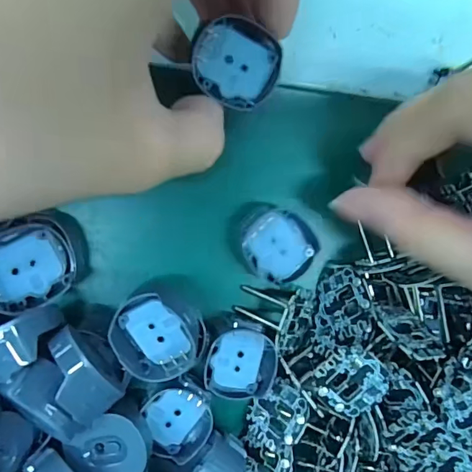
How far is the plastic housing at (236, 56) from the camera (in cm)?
14.1
